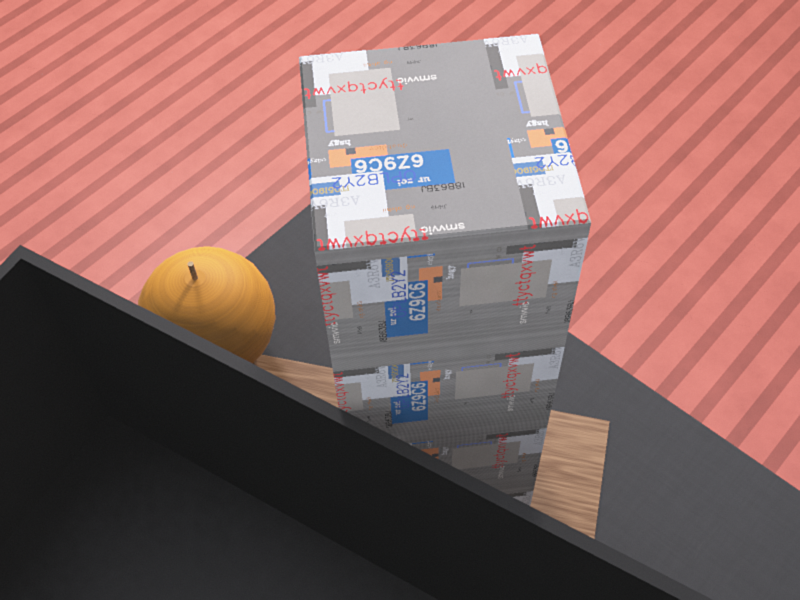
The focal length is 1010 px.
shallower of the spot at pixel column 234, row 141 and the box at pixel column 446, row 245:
The box at pixel column 446, row 245.
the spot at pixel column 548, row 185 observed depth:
10 inches.
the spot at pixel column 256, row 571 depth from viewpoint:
16 inches.
